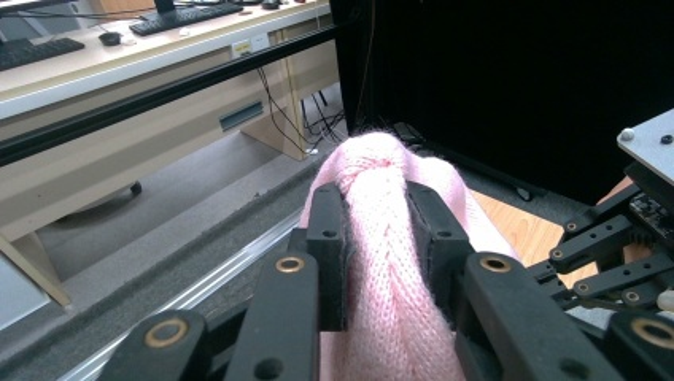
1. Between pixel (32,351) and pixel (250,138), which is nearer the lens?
pixel (32,351)
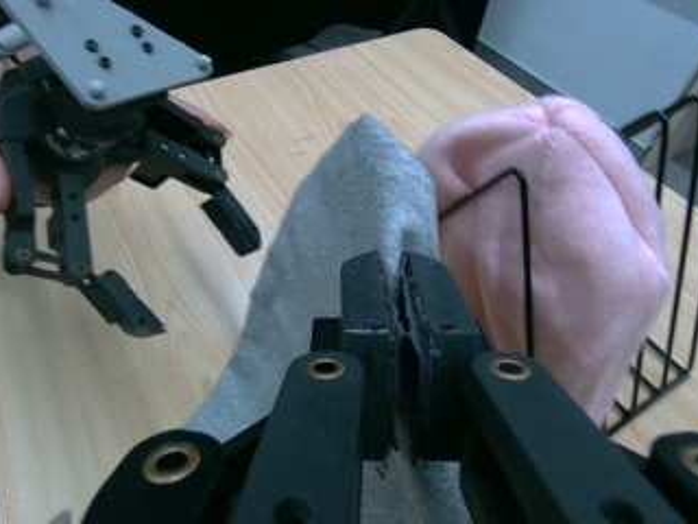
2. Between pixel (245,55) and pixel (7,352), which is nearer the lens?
pixel (7,352)
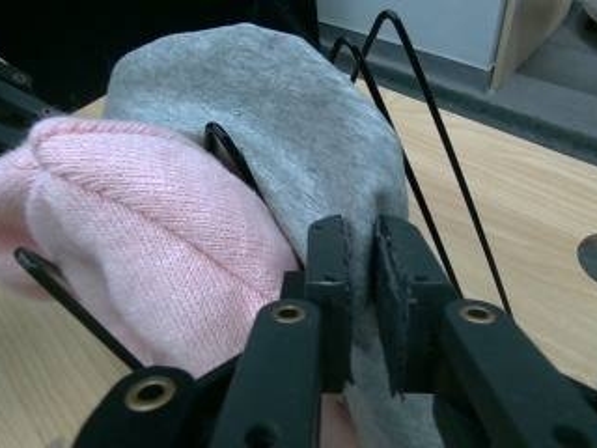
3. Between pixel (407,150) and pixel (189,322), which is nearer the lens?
pixel (189,322)
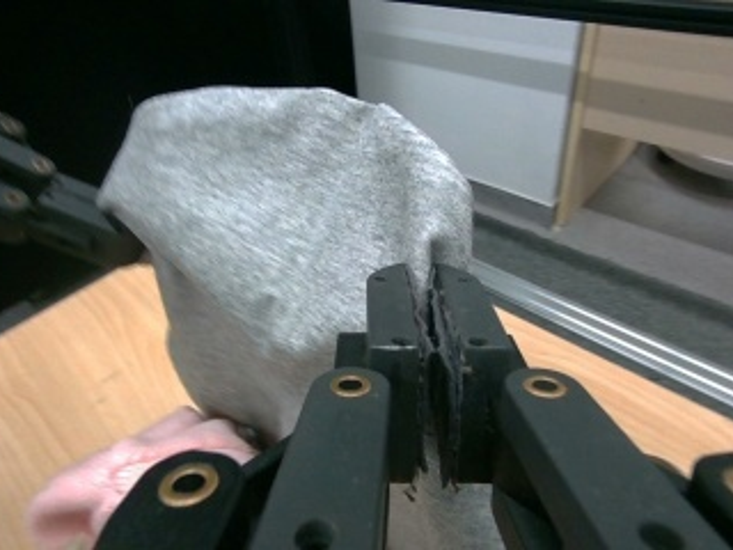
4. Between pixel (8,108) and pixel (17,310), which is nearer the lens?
pixel (8,108)
